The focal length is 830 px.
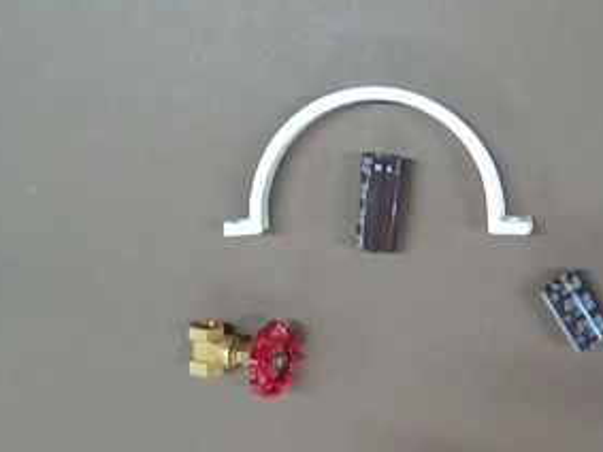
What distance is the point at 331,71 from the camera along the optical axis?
0.548 m

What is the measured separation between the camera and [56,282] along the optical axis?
0.613 metres

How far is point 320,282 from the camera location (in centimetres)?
57.0

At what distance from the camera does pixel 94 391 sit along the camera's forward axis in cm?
61.9

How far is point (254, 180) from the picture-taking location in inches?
21.55

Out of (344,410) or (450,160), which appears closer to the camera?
(450,160)

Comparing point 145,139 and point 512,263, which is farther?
point 145,139

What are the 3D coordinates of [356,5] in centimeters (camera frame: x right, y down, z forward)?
(3.7, -13.7, 53.9)

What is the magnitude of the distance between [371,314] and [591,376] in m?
0.156

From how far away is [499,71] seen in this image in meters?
0.523

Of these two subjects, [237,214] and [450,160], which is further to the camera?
[237,214]

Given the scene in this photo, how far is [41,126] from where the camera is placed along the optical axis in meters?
0.598

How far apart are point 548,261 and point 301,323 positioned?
175 mm

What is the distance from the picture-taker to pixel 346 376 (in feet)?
1.886

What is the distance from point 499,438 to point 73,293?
317 mm

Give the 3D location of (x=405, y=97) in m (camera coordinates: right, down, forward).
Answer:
(0.066, -0.079, 0.519)

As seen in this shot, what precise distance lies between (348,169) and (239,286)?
11.2 centimetres

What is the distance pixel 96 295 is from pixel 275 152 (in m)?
0.171

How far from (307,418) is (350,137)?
0.200 meters

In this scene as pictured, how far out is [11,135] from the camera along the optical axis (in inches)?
23.80

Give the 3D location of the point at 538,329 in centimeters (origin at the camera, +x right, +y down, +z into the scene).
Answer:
(15.9, 6.9, 53.9)
